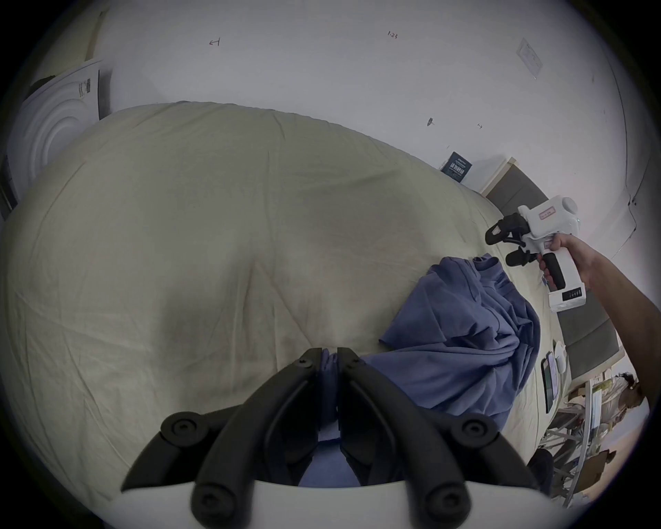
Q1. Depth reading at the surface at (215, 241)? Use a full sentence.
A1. From the lens, the surface at (215, 241) is about 17.4 cm away.

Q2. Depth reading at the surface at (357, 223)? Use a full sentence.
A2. From the lens, the surface at (357, 223) is about 26.2 cm away.

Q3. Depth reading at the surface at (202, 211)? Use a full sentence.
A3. From the lens, the surface at (202, 211) is about 18.7 cm away.

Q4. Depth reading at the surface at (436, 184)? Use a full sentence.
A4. From the lens, the surface at (436, 184) is about 55.2 cm away.

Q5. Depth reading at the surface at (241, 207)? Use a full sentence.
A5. From the lens, the surface at (241, 207) is about 21.0 cm away.

